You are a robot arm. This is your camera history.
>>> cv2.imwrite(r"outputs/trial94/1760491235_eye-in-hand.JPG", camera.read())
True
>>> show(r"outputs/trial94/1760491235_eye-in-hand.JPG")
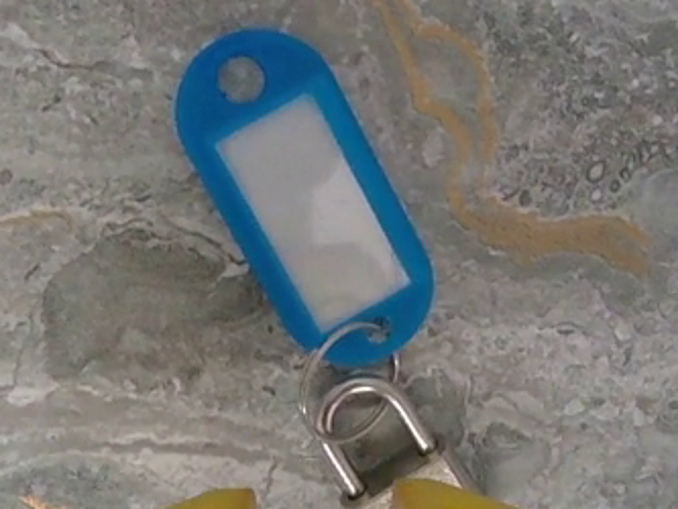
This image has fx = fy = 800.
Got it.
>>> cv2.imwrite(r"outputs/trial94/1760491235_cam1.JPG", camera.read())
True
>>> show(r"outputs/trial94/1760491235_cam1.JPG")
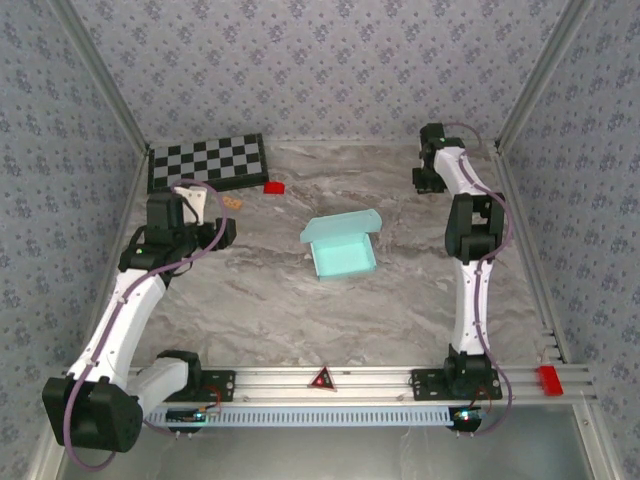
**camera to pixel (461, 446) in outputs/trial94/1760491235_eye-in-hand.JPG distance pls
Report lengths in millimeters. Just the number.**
122

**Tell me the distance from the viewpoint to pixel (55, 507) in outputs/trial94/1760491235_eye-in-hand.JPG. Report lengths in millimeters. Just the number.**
114

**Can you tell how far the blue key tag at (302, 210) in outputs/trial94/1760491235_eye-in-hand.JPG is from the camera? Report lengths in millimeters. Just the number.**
110

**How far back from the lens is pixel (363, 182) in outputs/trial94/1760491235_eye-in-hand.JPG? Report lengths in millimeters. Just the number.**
108

